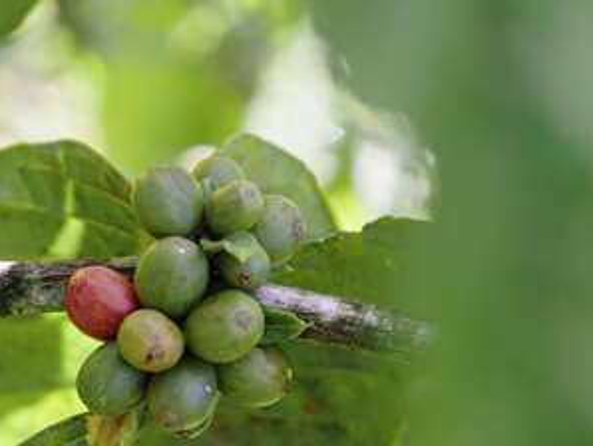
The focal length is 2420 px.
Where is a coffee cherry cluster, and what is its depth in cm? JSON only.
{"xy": [188, 299], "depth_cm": 43.0}
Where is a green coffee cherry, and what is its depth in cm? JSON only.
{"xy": [172, 275], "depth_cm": 42.8}
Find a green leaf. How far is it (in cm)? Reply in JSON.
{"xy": [38, 204], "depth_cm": 50.1}
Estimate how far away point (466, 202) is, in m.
0.244
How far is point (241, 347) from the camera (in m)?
0.422
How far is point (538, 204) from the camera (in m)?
0.245
